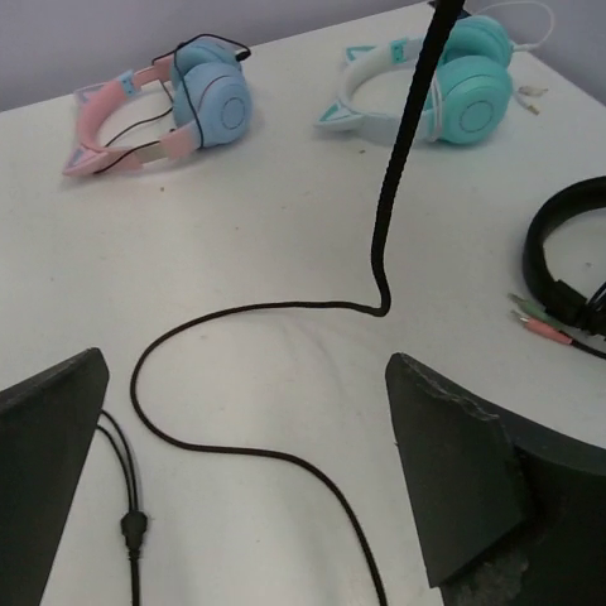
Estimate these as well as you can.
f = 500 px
Of the pink headphones located at 205,72 or the teal headphones located at 471,89, which one would someone be wrong to call the one on the left in this photo? Answer: The teal headphones.
To approach the teal headphones located at 471,89, should a gripper at the image's centre head right or left in the picture? Answer: Right.
Suppose someone pokes the pink headphones located at 205,72 so it slides left in the picture; does it go away from the centre or toward the centre of the frame? Answer: Away from the centre.
